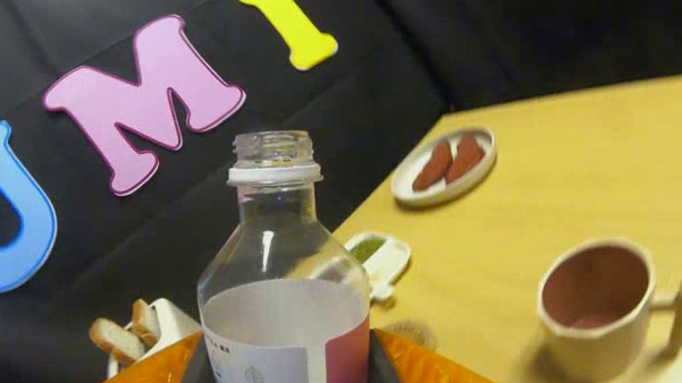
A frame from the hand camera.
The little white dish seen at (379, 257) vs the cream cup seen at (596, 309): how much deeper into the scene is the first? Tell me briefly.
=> By about 27.7 centimeters.
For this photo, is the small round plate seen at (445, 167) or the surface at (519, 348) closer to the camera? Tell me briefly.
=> Looks like the surface at (519, 348).
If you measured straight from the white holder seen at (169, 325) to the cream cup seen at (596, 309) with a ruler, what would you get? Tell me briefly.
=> Roughly 39.8 centimeters in a straight line.
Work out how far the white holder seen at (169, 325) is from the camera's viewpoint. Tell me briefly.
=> Roughly 34.3 centimeters from the viewpoint.
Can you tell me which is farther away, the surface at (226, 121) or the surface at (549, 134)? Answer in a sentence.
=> The surface at (226, 121) is further away.
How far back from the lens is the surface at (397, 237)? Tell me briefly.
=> Somewhere near 54.3 centimeters.
